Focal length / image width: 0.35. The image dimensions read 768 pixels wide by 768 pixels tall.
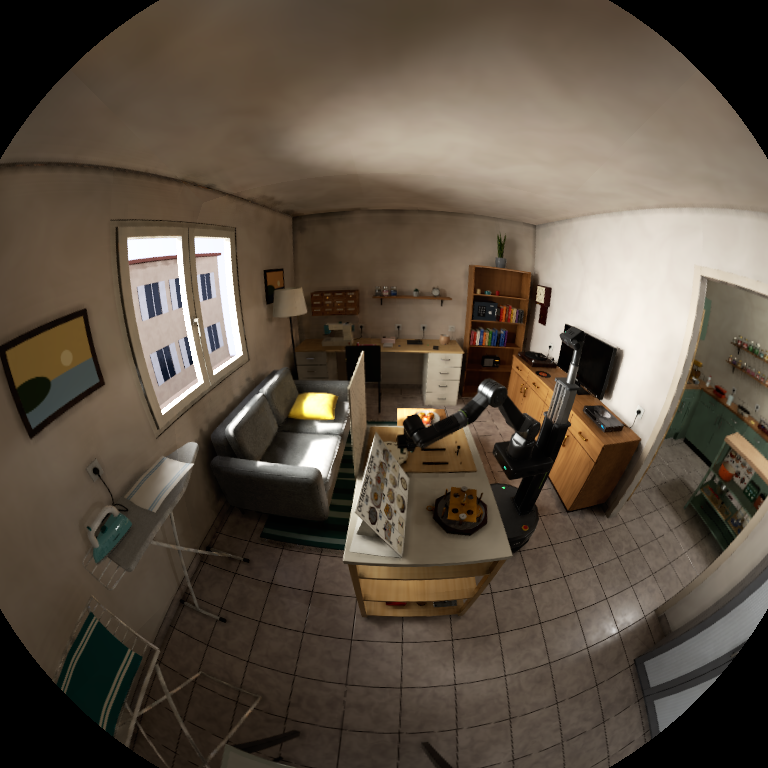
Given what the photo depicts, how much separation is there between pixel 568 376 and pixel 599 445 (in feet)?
2.401

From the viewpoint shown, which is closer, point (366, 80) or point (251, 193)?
point (366, 80)

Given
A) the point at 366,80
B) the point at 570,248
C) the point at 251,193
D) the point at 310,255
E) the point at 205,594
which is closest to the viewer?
the point at 366,80

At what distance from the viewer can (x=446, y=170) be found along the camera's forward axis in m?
1.467

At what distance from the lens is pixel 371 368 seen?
302.6 cm

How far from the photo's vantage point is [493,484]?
1.842 m

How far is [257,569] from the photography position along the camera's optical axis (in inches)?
54.43

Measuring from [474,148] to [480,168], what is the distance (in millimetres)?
351

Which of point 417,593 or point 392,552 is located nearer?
point 392,552

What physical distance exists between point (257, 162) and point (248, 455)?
6.414ft

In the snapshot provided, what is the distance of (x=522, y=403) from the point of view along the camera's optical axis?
2744mm

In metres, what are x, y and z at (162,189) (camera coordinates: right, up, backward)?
(-1.327, 1.165, -0.901)

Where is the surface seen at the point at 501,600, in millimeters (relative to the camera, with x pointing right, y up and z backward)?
(736, -1356, -1179)

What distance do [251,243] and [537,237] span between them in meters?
3.481

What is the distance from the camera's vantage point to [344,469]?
93.69 inches

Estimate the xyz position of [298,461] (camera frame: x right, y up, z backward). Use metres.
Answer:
(-0.626, -0.567, -1.841)

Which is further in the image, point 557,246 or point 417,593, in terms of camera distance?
point 557,246

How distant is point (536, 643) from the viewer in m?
0.845

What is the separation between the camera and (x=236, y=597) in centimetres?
115.2

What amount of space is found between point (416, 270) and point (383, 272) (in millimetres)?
425

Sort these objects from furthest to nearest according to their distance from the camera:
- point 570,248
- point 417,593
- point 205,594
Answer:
point 570,248, point 205,594, point 417,593

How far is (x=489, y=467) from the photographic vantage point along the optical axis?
7.740 feet

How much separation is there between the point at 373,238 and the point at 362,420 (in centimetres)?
262.8
